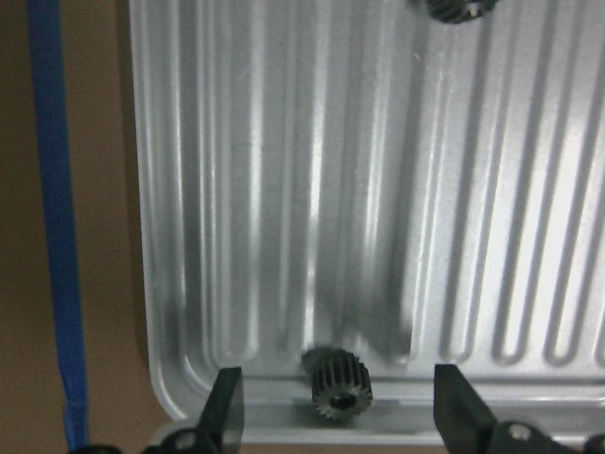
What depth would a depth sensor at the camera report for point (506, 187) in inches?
5.9
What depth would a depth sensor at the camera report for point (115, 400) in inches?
6.6
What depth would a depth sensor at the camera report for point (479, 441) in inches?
4.5
